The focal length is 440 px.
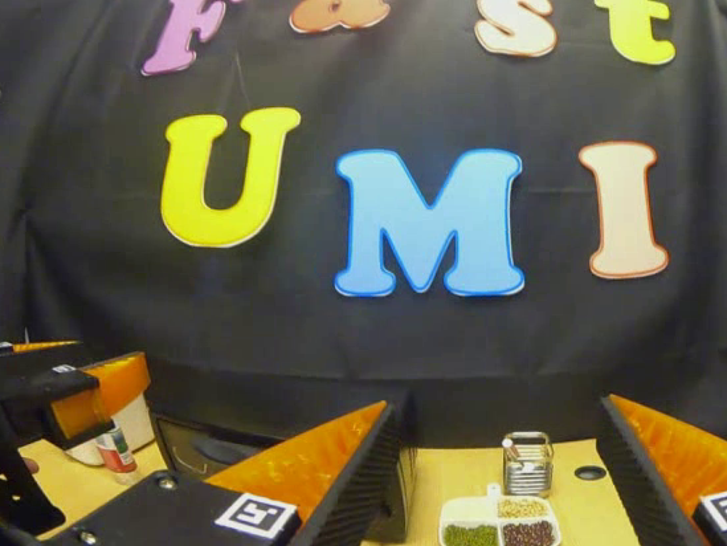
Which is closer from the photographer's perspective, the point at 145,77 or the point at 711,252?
the point at 711,252

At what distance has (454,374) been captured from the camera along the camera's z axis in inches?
30.18

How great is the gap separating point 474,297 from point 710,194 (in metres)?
0.584

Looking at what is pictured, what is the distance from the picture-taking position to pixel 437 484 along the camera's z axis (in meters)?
0.620

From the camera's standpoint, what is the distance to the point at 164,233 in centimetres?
87.7

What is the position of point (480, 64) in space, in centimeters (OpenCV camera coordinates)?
(22.6, -50.7, 78.2)

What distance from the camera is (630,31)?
723 millimetres

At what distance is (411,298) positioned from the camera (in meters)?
0.787

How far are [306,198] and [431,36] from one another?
1.613ft

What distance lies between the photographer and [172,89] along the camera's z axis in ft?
2.941

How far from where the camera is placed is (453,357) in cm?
76.8

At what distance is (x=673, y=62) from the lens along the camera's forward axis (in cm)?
69.6

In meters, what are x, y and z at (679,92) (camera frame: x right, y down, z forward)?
(0.706, -0.475, 0.691)

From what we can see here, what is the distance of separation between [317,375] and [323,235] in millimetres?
305

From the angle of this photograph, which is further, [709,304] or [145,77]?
[145,77]

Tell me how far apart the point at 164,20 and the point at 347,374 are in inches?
45.38

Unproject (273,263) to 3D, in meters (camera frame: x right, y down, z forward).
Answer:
(-0.180, -0.019, 0.830)

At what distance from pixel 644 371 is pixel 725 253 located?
1.111ft

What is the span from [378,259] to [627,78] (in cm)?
71.9

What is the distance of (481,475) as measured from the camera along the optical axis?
0.639m
